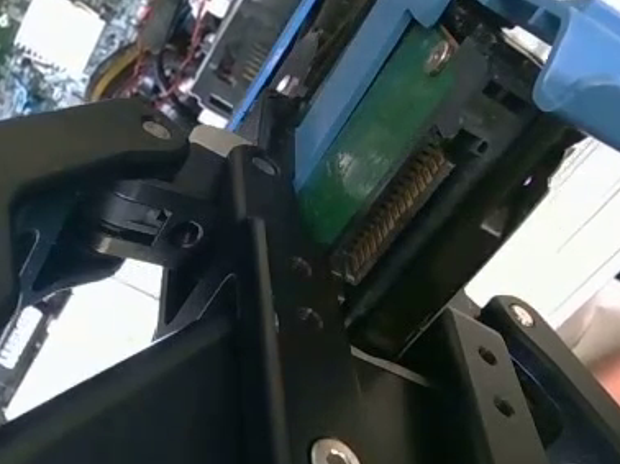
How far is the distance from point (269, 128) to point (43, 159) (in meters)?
0.06

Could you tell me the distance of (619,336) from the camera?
0.76 meters

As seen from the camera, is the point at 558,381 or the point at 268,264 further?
the point at 558,381

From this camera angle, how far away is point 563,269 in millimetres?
527

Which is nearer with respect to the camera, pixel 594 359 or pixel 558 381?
pixel 558 381

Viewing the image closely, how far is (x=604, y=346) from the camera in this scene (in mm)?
774

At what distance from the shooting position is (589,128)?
0.266 feet

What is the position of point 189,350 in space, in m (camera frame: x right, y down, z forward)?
(-0.015, 0.014, 0.080)

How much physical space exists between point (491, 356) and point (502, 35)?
0.05 meters

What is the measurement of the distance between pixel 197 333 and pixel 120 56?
0.30 meters

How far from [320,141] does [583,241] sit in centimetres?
44.1

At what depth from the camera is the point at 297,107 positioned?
154 mm

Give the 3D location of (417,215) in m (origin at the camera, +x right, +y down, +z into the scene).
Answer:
(0.016, -0.003, 0.098)

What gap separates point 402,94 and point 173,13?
0.880 feet

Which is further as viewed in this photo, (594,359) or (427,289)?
(594,359)

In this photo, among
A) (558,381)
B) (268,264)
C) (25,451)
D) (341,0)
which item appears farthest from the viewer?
(341,0)

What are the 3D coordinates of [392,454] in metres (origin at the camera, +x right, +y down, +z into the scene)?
(0.010, 0.028, 0.085)

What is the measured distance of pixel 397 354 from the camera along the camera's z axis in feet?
0.36

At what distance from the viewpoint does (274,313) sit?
0.269 feet

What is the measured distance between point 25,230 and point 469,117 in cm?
6.3

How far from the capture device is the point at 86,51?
40.1cm

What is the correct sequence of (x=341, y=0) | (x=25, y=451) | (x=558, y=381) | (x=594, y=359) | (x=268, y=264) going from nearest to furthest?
(x=25, y=451)
(x=268, y=264)
(x=558, y=381)
(x=341, y=0)
(x=594, y=359)

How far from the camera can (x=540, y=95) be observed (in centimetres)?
8.0
